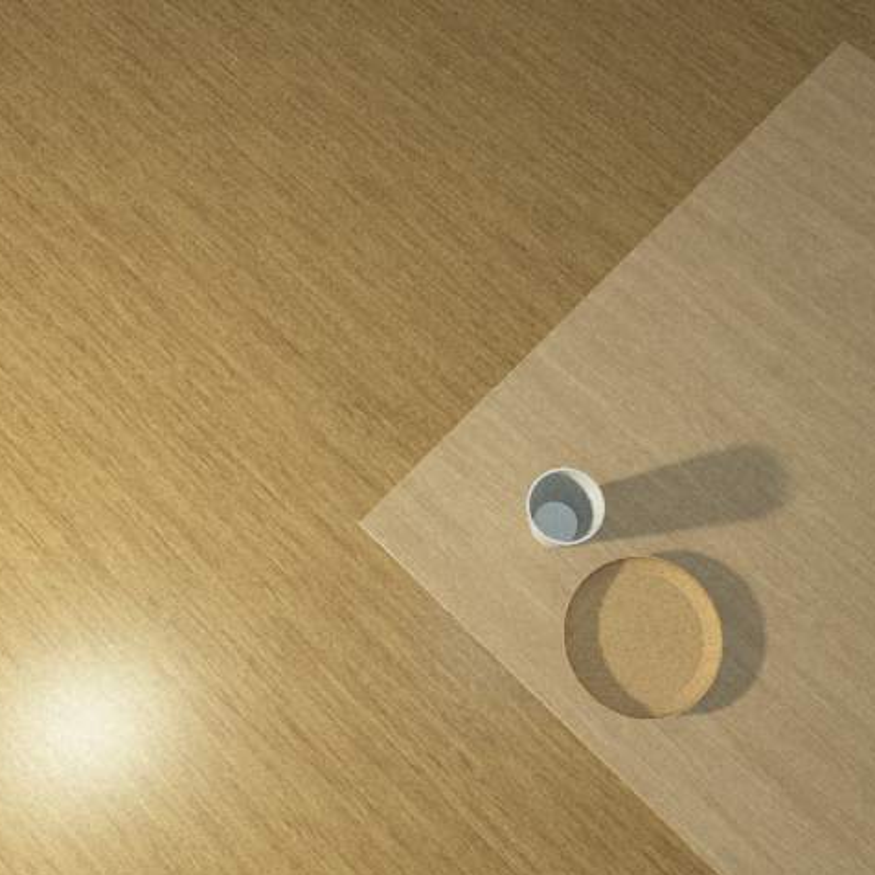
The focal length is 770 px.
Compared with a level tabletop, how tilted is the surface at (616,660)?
About 0 deg

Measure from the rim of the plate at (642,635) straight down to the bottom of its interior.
About 21 millimetres

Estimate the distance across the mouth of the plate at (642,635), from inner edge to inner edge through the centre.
About 186 millimetres

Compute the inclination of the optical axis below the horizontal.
About 72 deg

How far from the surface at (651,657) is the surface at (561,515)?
About 200 millimetres

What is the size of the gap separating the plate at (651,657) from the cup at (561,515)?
About 39 millimetres

